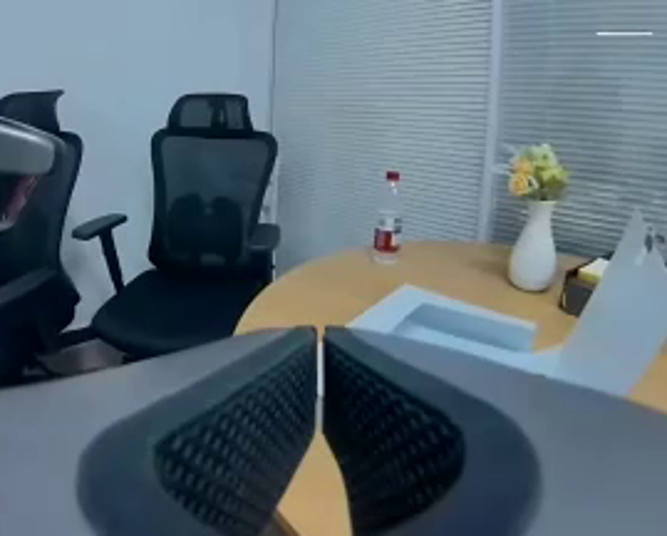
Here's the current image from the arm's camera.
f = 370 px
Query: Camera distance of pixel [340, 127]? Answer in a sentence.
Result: Measured from the camera, pixel [340, 127] is 1.48 m away.
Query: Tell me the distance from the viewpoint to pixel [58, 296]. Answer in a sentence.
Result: Pixel [58, 296] sits 1.07 m from the camera.
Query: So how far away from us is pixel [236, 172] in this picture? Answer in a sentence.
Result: The depth of pixel [236, 172] is 1.38 m.
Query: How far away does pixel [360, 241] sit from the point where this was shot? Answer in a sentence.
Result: The z-distance from the camera to pixel [360, 241] is 1.59 m.
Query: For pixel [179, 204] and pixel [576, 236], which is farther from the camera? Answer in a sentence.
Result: Of pixel [179, 204] and pixel [576, 236], the more distant from the viewpoint is pixel [179, 204].
